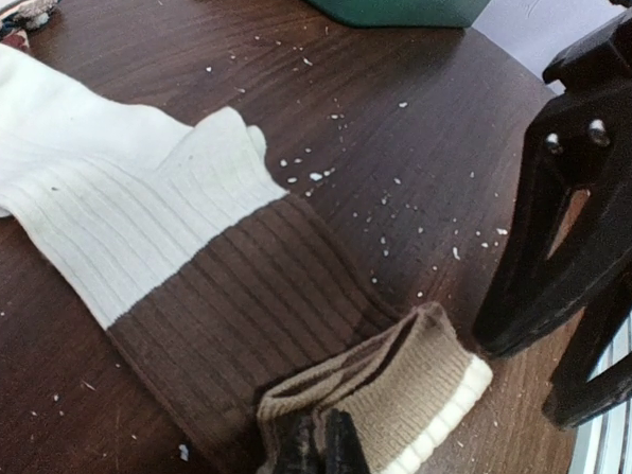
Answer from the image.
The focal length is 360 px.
pixel (277, 42) rearward offset from pixel (108, 113) ... 9cm
pixel (77, 441) distance from viewpoint ... 7cm
farther from lens, pixel (469, 234) or pixel (405, 56) ... pixel (405, 56)
